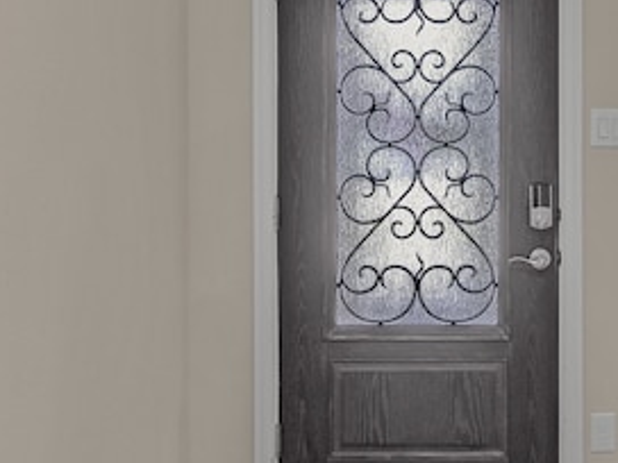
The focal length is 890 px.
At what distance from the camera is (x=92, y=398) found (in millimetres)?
2123

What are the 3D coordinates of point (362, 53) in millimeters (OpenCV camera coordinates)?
(172, -572, 2807)

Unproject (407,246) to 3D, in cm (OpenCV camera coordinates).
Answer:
(32, 5, 286)

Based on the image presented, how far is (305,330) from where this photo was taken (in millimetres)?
2912

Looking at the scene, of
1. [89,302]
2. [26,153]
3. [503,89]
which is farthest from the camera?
[503,89]

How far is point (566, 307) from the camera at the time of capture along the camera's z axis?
2.78 meters

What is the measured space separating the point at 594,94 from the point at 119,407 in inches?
64.7

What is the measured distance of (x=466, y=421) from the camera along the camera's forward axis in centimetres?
288

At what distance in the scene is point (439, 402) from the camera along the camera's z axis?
2889mm

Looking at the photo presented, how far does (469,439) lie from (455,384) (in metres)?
0.18

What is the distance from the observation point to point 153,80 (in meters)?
2.50

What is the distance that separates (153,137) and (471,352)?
3.95 ft

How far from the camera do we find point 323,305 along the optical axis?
9.53 ft

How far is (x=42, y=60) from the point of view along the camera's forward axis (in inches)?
70.1

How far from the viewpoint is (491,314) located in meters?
2.86

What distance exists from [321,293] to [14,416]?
1.30 m

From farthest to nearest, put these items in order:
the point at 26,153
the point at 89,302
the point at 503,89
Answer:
the point at 503,89 → the point at 89,302 → the point at 26,153

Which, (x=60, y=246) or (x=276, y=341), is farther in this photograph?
(x=276, y=341)

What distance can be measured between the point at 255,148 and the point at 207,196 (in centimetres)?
22

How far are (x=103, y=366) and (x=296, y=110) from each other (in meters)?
1.04

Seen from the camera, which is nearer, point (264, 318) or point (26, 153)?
point (26, 153)

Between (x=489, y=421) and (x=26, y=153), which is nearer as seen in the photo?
(x=26, y=153)

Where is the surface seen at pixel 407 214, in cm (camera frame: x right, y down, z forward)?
(32, -6, 285)
